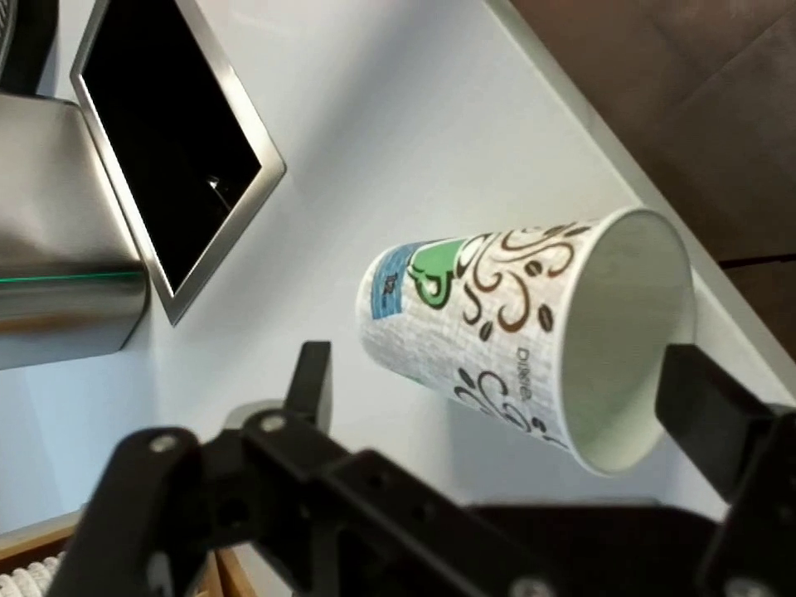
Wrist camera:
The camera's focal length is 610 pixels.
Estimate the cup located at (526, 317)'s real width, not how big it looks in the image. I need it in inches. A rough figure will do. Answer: It measures about 3 inches.
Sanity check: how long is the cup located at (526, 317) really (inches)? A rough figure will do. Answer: That's around 4 inches.
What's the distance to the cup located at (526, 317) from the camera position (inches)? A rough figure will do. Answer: About 7 inches from the camera.
